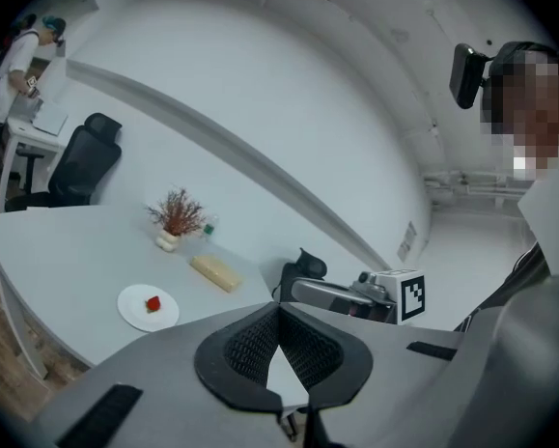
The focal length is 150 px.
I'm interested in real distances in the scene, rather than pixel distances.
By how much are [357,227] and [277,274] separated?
878 millimetres

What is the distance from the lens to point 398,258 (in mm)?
1704

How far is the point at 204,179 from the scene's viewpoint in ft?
3.174

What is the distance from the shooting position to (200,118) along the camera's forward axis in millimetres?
832

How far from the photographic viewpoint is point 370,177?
4.285ft

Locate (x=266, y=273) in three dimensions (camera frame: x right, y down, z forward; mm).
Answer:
(-108, 433, 1218)

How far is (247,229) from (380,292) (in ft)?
3.388

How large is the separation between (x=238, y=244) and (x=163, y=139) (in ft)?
3.281

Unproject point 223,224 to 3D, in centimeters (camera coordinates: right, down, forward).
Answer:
(-42.1, 0.1, 105.3)

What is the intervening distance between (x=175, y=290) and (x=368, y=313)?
1.629ft

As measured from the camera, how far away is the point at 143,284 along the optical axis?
0.968 feet

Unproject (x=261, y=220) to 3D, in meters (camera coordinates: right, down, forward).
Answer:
(-0.145, -0.028, 1.150)

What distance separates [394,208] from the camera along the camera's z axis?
1.512 meters

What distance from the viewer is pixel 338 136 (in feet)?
3.709

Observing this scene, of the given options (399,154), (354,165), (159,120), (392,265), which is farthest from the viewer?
(392,265)

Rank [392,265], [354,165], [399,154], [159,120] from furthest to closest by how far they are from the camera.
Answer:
[392,265] → [399,154] → [354,165] → [159,120]

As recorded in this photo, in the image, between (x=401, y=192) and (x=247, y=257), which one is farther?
(x=401, y=192)

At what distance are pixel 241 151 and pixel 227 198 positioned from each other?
0.382 meters

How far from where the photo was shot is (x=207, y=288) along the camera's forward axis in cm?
48.6

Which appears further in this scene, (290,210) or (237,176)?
(290,210)

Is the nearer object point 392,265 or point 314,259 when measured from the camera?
point 314,259

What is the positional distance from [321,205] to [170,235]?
108.6 cm

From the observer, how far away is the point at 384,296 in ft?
0.522
